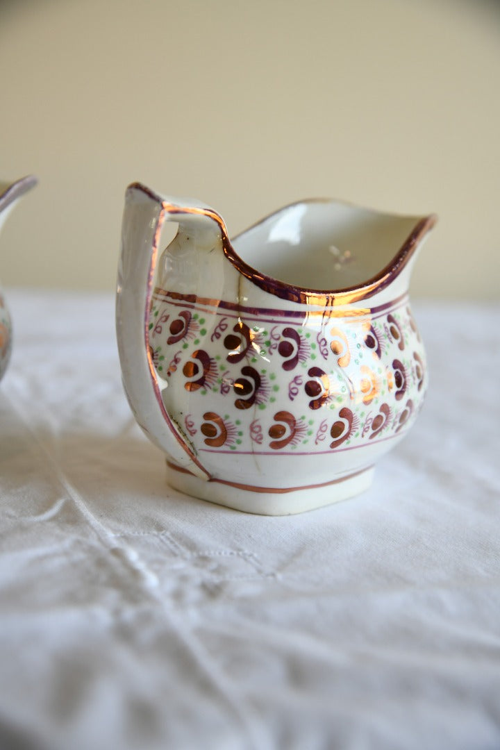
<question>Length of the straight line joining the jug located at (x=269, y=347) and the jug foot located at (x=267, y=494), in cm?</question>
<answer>5.1 centimeters</answer>
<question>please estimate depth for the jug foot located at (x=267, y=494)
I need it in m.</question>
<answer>0.390 meters</answer>
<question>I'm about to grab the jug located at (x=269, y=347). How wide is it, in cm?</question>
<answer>12.1 centimeters</answer>
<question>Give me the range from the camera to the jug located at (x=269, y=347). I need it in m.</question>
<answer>0.372 meters</answer>
